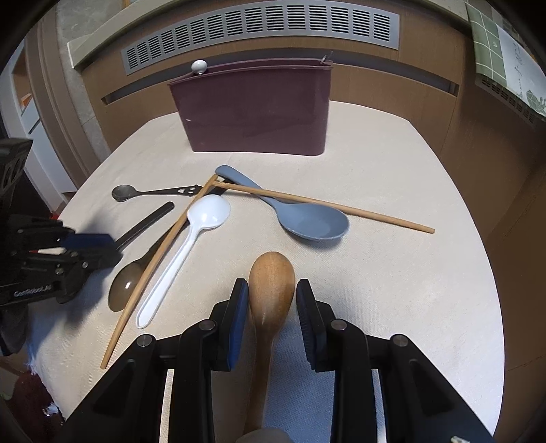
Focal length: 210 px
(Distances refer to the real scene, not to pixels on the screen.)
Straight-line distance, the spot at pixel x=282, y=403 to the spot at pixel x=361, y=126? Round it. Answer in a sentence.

I'd say 14 inches.

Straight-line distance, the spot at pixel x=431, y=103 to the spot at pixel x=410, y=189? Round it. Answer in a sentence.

I'd say 11 inches.

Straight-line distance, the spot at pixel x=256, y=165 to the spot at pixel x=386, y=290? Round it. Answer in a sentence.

I'd say 7 inches.

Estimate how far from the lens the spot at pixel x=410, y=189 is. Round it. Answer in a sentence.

I'd say 7 inches.

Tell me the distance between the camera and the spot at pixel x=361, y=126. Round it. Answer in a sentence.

I'd say 11 inches.

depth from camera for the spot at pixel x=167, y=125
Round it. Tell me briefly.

14 inches.

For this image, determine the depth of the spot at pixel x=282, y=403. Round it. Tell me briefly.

Maybe 3 inches.

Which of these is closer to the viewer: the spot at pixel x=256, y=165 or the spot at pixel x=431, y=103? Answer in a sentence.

It's the spot at pixel x=256, y=165.

